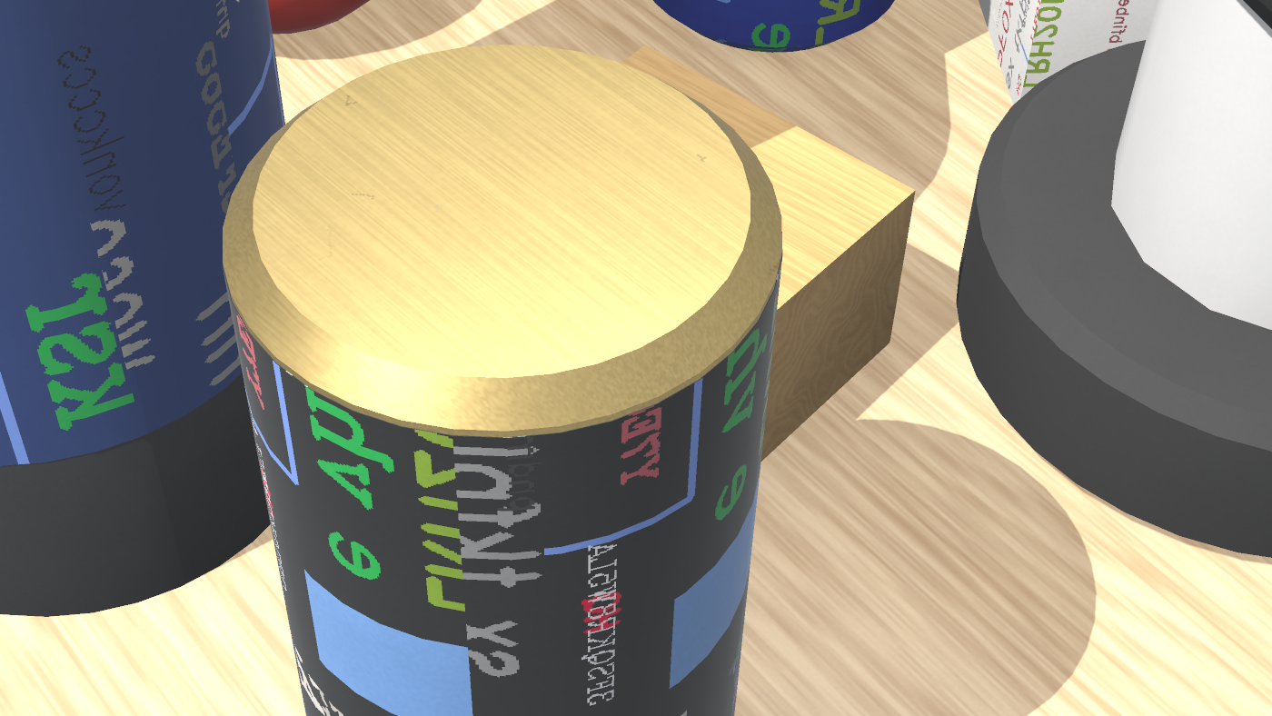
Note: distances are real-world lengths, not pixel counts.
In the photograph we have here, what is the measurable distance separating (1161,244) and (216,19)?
0.555 feet

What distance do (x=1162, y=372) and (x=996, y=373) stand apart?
1.54 inches

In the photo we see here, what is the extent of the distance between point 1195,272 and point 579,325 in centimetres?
16.4

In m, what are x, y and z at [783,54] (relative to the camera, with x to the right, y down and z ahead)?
(0.034, -0.070, 0.443)

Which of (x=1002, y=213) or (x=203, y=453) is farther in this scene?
(x=1002, y=213)

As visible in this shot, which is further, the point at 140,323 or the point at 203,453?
the point at 203,453

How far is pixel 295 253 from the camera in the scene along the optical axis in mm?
217

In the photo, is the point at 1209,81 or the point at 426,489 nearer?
the point at 426,489

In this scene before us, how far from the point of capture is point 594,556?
0.735 ft

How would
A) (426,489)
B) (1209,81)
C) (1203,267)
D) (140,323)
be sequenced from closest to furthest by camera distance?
(426,489), (140,323), (1209,81), (1203,267)

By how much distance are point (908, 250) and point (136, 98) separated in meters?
0.183

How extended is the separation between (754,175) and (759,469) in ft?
0.138

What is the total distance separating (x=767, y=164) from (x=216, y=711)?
0.138 meters

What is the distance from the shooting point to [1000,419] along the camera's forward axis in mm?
367

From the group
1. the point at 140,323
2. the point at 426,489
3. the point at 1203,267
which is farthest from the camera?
the point at 1203,267

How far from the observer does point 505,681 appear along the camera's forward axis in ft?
0.784

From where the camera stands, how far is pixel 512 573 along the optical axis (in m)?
0.223

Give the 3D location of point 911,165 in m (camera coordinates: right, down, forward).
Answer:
(0.060, -0.042, 0.417)

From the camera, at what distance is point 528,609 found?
0.228 meters

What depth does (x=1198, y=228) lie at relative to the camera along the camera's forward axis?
332mm

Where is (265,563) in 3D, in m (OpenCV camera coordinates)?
(-0.065, 0.036, 0.339)

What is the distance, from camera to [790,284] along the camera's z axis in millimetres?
333

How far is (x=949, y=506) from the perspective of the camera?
13.84 inches
